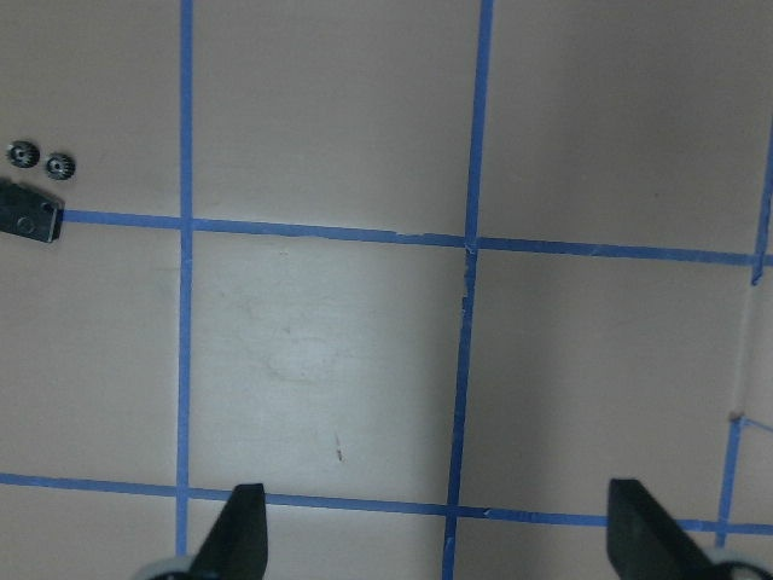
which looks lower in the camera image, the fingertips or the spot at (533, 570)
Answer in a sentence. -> The spot at (533, 570) is lower in the camera image.
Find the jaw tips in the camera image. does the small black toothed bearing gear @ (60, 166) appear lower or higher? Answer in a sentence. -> In the camera image, the small black toothed bearing gear @ (60, 166) appears higher than the jaw tips.
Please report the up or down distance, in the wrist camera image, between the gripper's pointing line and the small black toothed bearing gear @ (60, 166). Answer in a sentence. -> Seen from the wrist camera, the small black toothed bearing gear @ (60, 166) sits off the gripper axis vertically, at 0.127 m up.
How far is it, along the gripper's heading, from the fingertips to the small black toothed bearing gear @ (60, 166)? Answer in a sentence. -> Depth-wise, along the approach, the small black toothed bearing gear @ (60, 166) lies in front of the fingers by 0.316 m.
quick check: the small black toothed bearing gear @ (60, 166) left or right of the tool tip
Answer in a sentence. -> In this image, the small black toothed bearing gear @ (60, 166) sits on the gripper's left.
